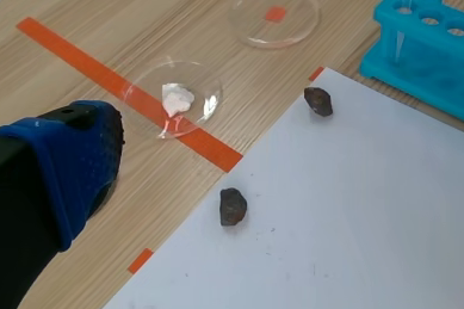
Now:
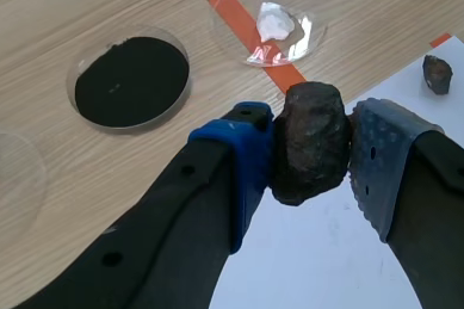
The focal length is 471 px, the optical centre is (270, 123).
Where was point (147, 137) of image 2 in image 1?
[89, 224]
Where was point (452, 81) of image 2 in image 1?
[332, 102]
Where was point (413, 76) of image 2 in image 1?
[301, 108]
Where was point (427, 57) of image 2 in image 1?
[306, 89]
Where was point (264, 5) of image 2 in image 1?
[164, 87]
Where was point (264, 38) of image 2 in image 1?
[171, 114]
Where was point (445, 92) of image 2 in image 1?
[330, 112]
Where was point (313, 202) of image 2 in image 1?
[244, 233]
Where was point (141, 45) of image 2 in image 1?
hidden
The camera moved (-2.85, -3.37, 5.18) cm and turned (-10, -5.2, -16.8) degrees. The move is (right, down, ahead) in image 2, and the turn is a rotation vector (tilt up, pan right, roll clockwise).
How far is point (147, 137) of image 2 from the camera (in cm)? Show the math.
In image 1: (89, 224)
Lens distortion: small
Without the rotation = (89, 224) rotated by (10, 5.2, 16.8) degrees = (129, 92)
Shift in y = 92 − 137 = -45 px
Pixels from centre = 92 − 123 = -31 px
Depth = (focal length × move down − pixels from centre × move ahead) / shift = (471 × (-3.37) − (-31) × 5.18) / (-45) = (-1587.27 − (-160.58)) / (-45) = -1426.69 / (-45) = 31.7 cm
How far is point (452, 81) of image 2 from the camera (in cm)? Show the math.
In image 1: (332, 102)
Lens distortion: small
Without the rotation = (332, 102) rotated by (10, 5.2, 16.8) degrees = (393, 44)
Shift in x = 393 − 452 = -59 px
Pixels from centre = 393 − 270 = 123 px
Depth = (focal length × move right − pixels from centre × move ahead) / shift = (471 × (-2.85) − 123 × 5.18) / (-59) = (-1342.35 − 637.14) / (-59) = -1979.49 / (-59) = 33.6 cm
